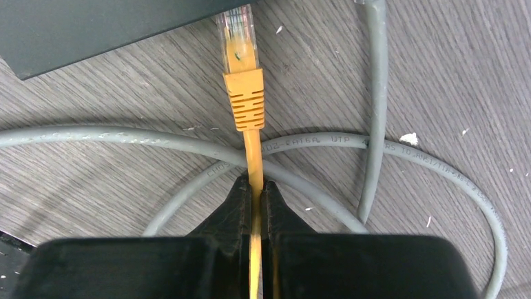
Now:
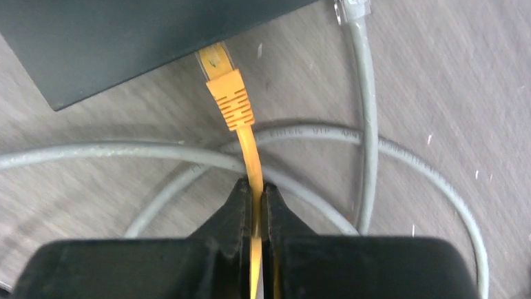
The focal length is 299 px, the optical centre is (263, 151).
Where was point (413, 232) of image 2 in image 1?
[428, 223]
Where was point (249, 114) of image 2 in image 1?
[261, 117]
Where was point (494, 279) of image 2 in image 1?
[508, 270]
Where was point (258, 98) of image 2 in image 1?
[274, 87]
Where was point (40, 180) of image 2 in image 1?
[53, 160]
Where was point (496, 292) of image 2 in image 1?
[506, 280]
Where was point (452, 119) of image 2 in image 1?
[493, 114]
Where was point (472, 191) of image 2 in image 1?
[501, 188]
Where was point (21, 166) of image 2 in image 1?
[33, 146]
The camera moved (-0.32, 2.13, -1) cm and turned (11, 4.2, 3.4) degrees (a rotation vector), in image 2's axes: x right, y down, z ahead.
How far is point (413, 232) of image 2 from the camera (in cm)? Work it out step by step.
Match in image 1: (428, 223)
Lens distortion: small
With the camera's turn undone = (428, 223) rotated by (-11, -4.2, -3.4) degrees = (415, 273)
Parallax in y = 273 - 232 = 41 px
Pixels from centre = 273 - 151 = 122 px
Depth = (focal length * move down - pixels from centre * move ahead) / parallax = (299 * 2.13 - 122 * (-1)) / 41 = (636.87 - (-122)) / 41 = 758.87 / 41 = 18.5 cm
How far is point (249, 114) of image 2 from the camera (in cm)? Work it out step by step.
Match in image 1: (261, 117)
Lens distortion: small
With the camera's turn undone = (261, 117) rotated by (-11, -4.2, -3.4) degrees = (239, 175)
Parallax in y = 175 - 114 = 61 px
Pixels from centre = 175 - 151 = 24 px
Depth = (focal length * move down - pixels from centre * move ahead) / parallax = (299 * 2.13 - 24 * (-1)) / 61 = (636.87 - (-24)) / 61 = 660.87 / 61 = 10.8 cm
